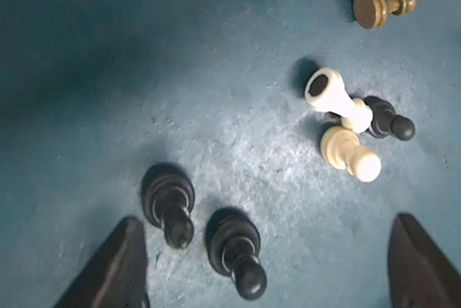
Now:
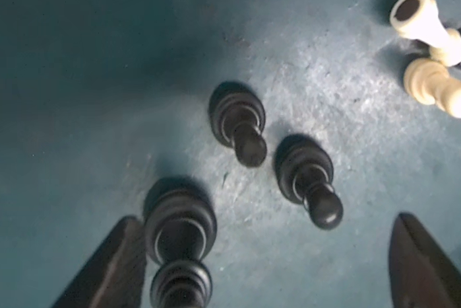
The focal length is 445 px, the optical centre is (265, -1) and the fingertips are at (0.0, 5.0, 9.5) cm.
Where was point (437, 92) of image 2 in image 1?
[347, 159]
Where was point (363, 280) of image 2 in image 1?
out of view
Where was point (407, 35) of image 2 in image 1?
[319, 108]
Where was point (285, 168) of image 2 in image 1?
[215, 243]
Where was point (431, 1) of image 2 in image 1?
[338, 77]
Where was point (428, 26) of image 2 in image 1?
[336, 100]
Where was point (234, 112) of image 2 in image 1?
[164, 194]
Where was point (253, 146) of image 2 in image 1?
[181, 227]
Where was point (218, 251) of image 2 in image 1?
out of view
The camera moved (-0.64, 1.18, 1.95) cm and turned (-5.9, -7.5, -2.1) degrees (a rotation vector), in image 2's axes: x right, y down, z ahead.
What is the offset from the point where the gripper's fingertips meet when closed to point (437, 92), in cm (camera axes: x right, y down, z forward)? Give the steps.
Match in image 1: (347, 159)
Lens distortion: small
With the camera's turn undone = (347, 159) rotated by (5.9, 7.5, 2.1) degrees = (400, 117)
Shift in x = 400 - 437 = -37 px
Pixels from centre = 400 - 265 = 135 px
Depth = (focal length * move right - pixels from centre * move ahead) / shift = (445 * (-0.64) - 135 * 1.95) / (-37) = (-284.8 - 263.25) / (-37) = -548.05 / (-37) = 14.8 cm
Right of the camera ~ 5.8 cm
Down from the camera ~ 2.9 cm
Offset = (right, down, depth) - fingertips = (5.8, 2.9, 14.8) - (0.0, 5.0, 9.5) = (5.8, -2.1, 5.3) cm
If I closed now, would that point be between the fingertips? no
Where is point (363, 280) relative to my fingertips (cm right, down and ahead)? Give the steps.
Match in image 1: out of view, so can't triangulate
Depth ~ 17.3 cm
Right of the camera ~ 3.8 cm
Down from the camera ~ 10.3 cm
Offset = (right, down, depth) - fingertips = (3.8, 10.3, 17.3) - (0.0, 5.0, 9.5) = (3.8, 5.3, 7.8) cm
If I closed now, would that point be between the fingertips? no
